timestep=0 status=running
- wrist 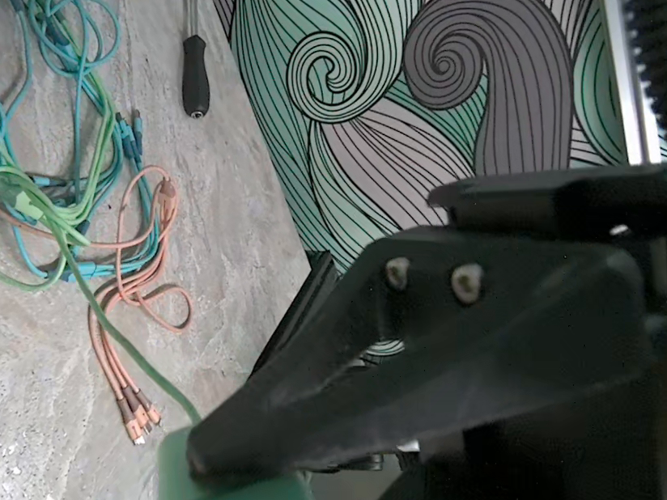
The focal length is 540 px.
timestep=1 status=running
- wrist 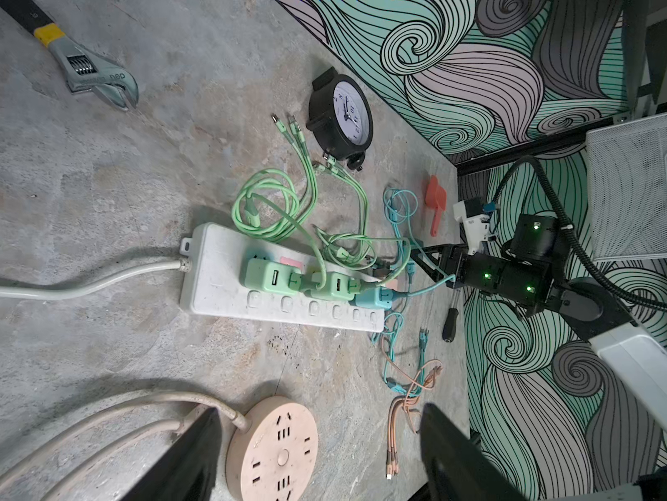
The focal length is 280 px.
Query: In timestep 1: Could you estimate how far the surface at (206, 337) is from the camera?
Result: about 268mm
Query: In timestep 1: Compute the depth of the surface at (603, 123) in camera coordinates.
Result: about 697mm
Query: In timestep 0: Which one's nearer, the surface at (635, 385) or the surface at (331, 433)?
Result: the surface at (331, 433)
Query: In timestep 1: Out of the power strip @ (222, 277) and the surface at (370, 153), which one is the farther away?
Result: the surface at (370, 153)
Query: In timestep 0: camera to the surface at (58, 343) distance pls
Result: about 350mm
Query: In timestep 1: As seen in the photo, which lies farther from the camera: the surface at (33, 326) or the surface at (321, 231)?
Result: the surface at (321, 231)
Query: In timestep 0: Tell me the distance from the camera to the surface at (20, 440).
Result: about 309mm
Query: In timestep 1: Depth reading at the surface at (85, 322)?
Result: about 203mm
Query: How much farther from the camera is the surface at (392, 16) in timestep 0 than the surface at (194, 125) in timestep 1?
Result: 419mm
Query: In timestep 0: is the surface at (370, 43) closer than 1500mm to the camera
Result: yep
